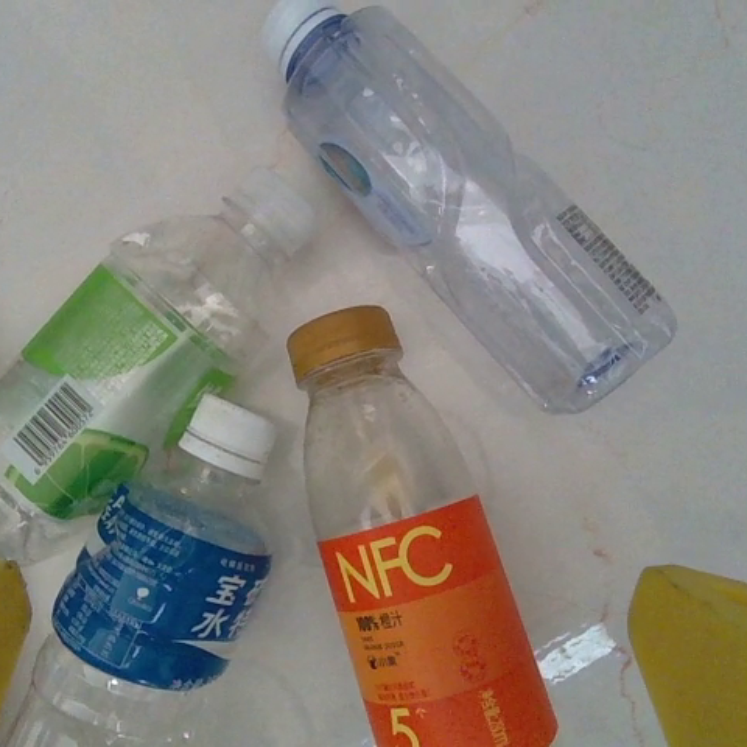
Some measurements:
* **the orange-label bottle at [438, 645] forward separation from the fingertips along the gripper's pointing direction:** 5.5 cm
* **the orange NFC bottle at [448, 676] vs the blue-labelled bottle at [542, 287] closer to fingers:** the orange NFC bottle
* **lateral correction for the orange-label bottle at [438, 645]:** right: 3.3 cm
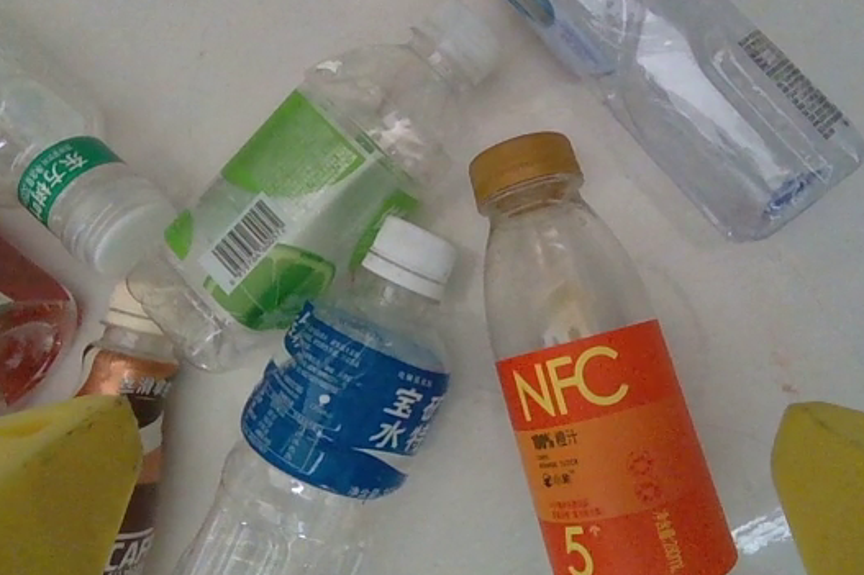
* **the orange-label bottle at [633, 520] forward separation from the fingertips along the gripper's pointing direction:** 5.5 cm
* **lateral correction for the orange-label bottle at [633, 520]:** right: 5.2 cm
